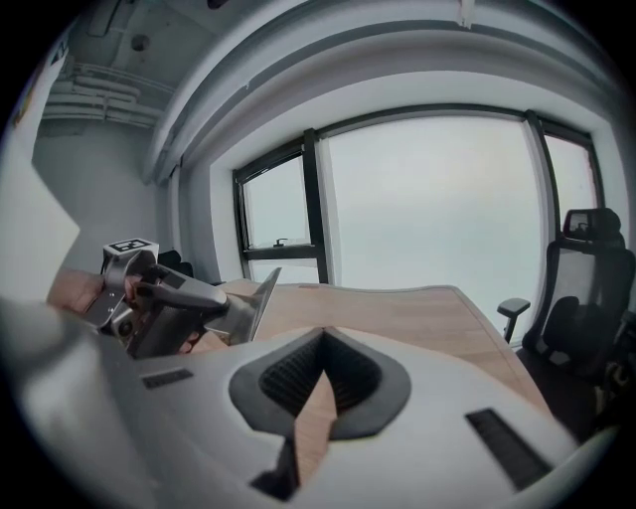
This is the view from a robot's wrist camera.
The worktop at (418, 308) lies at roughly forty-two centimetres from the camera.
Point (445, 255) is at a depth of seventy-six centimetres.
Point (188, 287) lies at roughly thirteen centimetres from the camera.
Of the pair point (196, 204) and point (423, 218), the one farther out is point (196, 204).
